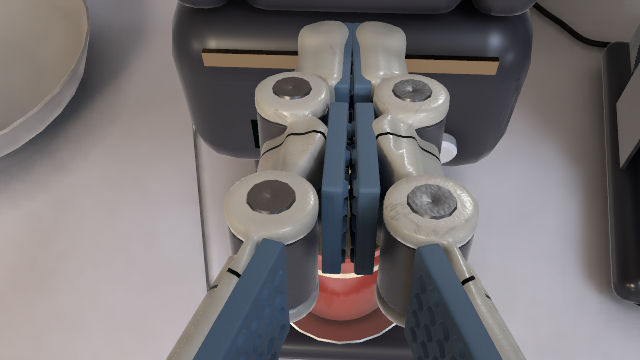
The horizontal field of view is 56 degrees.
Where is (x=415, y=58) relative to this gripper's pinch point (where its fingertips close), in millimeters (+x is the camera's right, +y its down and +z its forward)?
(25, -22, 64)

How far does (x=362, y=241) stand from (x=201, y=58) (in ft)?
0.424

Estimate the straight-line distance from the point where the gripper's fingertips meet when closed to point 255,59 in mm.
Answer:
77

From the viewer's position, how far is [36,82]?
58.1 cm

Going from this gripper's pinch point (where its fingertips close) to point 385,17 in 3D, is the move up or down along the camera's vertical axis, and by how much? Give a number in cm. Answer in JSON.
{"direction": "up", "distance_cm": 3.7}

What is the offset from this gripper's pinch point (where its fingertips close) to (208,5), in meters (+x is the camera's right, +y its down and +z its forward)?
(-0.044, -0.040, 0.063)

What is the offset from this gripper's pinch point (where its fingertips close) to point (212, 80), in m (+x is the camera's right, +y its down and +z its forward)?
(-0.046, -0.017, 0.080)

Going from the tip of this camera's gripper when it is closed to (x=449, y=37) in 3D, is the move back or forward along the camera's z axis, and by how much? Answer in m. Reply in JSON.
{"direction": "forward", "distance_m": 0.067}

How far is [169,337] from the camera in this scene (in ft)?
1.442

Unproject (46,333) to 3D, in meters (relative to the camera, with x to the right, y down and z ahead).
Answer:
(-0.200, 0.112, 0.443)

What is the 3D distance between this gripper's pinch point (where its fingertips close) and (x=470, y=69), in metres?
0.082

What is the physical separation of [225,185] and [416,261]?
0.437 metres

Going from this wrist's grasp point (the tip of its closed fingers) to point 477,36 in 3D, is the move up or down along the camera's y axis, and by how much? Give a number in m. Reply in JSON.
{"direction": "up", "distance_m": 0.030}

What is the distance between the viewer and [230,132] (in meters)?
0.242

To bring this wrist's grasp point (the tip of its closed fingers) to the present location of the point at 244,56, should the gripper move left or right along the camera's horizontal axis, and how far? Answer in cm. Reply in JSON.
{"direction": "left", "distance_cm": 3.3}

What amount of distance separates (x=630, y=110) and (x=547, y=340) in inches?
7.65

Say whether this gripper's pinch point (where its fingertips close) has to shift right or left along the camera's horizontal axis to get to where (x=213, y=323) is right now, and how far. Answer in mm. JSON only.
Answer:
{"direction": "left", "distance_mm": 21}

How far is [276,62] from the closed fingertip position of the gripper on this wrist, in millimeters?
75

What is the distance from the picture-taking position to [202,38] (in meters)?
0.211

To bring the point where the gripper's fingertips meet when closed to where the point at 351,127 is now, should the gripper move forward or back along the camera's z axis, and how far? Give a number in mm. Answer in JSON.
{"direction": "back", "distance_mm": 24}
